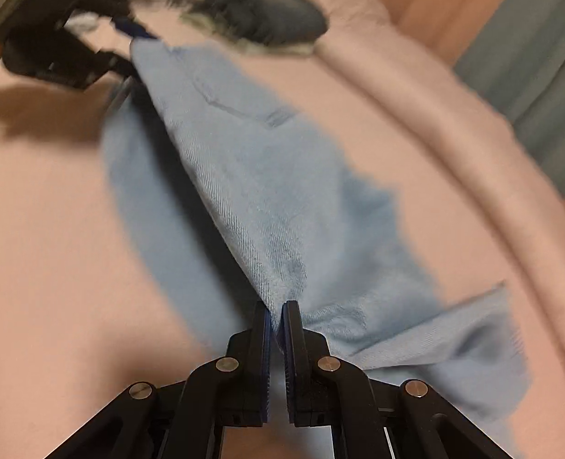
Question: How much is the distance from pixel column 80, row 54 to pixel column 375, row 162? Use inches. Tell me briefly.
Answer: The 3D distance between pixel column 80, row 54 and pixel column 375, row 162 comes to 12 inches.

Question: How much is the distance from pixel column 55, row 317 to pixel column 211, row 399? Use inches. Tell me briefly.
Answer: The 3D distance between pixel column 55, row 317 and pixel column 211, row 399 comes to 4 inches.

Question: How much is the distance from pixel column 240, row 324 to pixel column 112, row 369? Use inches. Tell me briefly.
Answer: The 3D distance between pixel column 240, row 324 and pixel column 112, row 369 comes to 3 inches.

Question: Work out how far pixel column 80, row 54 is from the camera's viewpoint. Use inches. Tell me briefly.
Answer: Measured from the camera, pixel column 80, row 54 is 5 inches away.

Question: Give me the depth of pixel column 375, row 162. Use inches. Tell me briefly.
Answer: Along the camera's viewing axis, pixel column 375, row 162 is 12 inches out.

